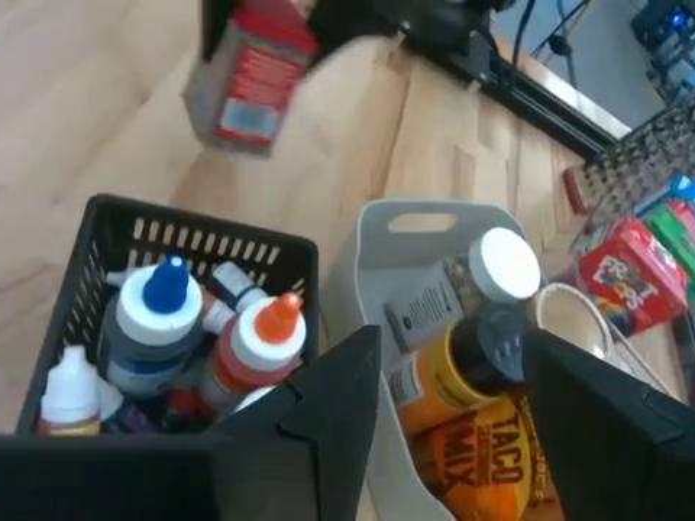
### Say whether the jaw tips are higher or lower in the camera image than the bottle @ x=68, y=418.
higher

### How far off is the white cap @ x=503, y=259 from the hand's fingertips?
16.2 centimeters

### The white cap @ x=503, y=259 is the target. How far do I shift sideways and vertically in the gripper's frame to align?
3.7 centimeters to the right, then 3.5 centimeters down

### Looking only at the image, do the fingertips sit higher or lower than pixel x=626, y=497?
higher

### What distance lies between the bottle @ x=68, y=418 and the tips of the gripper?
15.1 centimeters

